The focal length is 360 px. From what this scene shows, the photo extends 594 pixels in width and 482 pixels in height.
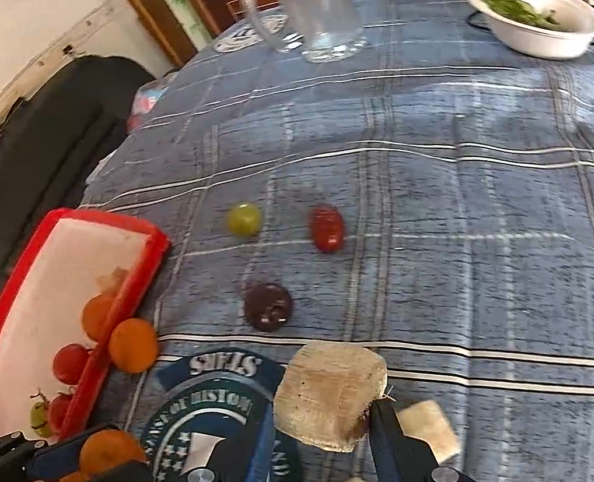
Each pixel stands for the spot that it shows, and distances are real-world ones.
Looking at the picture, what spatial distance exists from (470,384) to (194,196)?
0.853 feet

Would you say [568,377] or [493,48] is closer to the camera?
[568,377]

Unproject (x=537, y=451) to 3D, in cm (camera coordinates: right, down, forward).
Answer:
(10.9, 9.0, 11.4)

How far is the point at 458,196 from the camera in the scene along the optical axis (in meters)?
0.207

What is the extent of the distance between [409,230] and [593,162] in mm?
151

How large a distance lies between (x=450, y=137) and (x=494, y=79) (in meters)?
0.071

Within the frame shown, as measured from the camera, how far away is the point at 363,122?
10.98 inches

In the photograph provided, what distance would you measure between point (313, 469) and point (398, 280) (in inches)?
4.33

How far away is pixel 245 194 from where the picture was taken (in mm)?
277

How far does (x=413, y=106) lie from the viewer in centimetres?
26.4

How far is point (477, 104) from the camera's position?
0.805 feet

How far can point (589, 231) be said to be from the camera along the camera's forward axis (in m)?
0.162

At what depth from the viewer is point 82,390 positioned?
0.641 feet

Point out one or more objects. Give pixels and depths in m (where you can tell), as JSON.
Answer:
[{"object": "tan cut chunk", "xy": [331, 403], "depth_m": 0.095}, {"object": "dark sofa", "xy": [18, 161]}]

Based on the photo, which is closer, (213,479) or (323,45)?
(213,479)

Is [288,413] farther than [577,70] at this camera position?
No

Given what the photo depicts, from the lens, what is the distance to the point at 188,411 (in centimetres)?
18.9

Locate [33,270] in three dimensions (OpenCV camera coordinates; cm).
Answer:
(-29.6, 1.5, 32.4)
